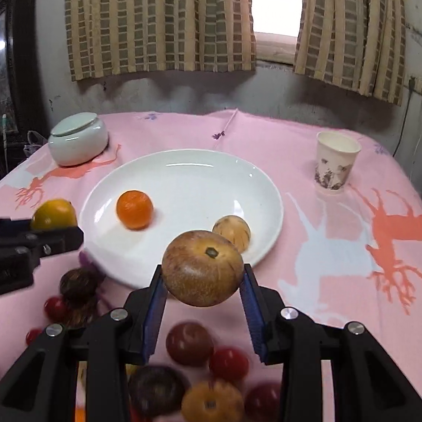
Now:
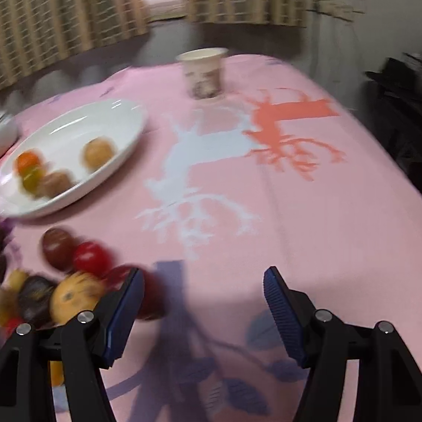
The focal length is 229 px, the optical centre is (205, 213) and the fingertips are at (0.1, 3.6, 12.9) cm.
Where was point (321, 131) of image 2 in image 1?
[421, 258]
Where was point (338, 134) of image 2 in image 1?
out of view
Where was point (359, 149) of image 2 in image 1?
out of view
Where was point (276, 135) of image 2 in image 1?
[391, 258]
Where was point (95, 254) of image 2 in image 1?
[237, 364]
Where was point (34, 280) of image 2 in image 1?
[156, 370]
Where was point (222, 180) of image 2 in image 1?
[348, 301]
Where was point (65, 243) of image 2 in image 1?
[202, 342]
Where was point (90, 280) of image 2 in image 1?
[235, 393]
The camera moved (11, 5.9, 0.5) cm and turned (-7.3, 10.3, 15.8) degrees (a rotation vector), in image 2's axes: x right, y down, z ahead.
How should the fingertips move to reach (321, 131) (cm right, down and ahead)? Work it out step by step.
Match in image 1: (421, 258)
Lens distortion: too large to triangulate
Depth by eye ≈ 24.7 cm
Right of the camera ≈ 14.5 cm
Down from the camera ≈ -10.3 cm
From the fingertips = (right, down, depth) − fingertips = (14.5, -10.3, 24.7) − (0.1, 3.6, 12.9) = (14.4, -13.9, 11.8) cm
Is that point where the fingertips would close? no
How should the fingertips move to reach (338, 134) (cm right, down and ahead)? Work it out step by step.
Match in image 1: out of view, so can't triangulate
Depth by eye ≈ 24.1 cm
Right of the camera ≈ 16.9 cm
Down from the camera ≈ -10.0 cm
From the fingertips = (right, down, depth) − fingertips = (16.9, -10.0, 24.1) − (0.1, 3.6, 12.9) = (16.8, -13.6, 11.2) cm
Is that point where the fingertips would close? no
